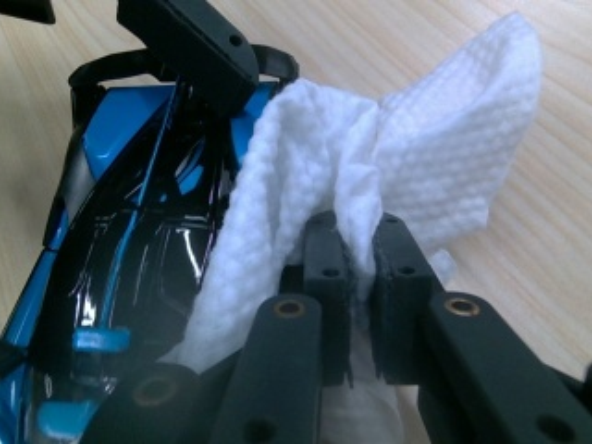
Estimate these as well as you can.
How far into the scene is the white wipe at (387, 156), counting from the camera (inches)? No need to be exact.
Estimated at 4 inches.

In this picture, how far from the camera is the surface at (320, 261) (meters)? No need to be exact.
0.07 meters or so.

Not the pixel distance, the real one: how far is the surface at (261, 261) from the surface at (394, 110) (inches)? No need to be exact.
2 inches or so.

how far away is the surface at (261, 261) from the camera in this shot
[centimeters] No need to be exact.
The depth is 7 centimeters.

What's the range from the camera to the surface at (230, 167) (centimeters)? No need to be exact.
Close to 10 centimeters.

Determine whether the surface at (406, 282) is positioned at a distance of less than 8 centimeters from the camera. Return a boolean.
True

